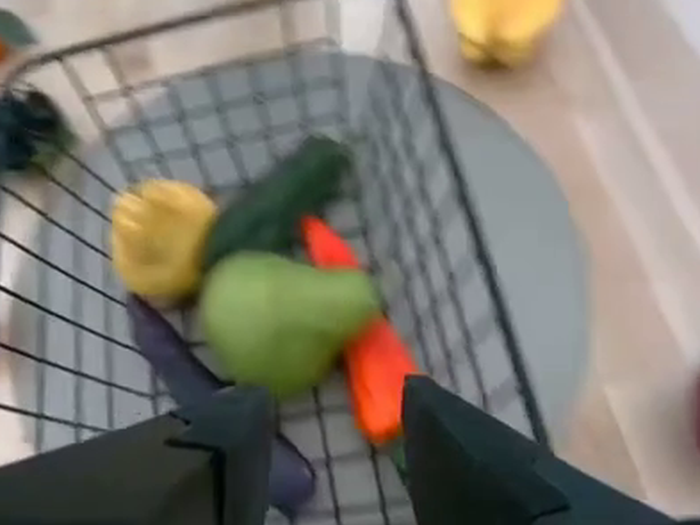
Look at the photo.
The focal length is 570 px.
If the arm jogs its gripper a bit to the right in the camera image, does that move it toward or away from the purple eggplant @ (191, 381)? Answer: away from
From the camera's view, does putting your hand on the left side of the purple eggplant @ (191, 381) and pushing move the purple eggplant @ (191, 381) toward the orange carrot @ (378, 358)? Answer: yes
